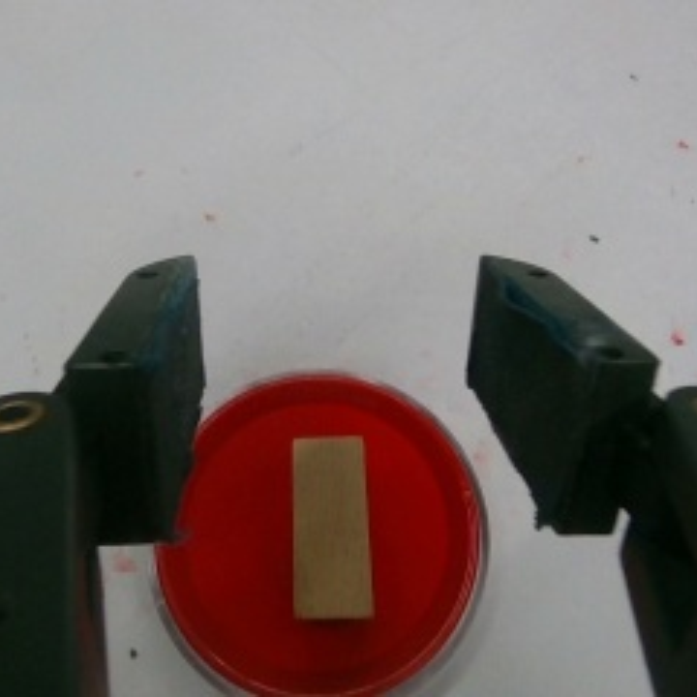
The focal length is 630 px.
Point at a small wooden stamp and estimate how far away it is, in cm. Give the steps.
Position in the image: (329, 524)
Edges: (333, 437), (333, 620)
Apparent size = 620 - 437 = 183 px
True size ≈ 3.5 cm
Distance = focal length * true size / apparent size = 630 * 3.5 / 183 = 12.0 cm
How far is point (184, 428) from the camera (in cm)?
9.7
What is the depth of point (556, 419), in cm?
8.5
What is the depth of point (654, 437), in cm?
7.7
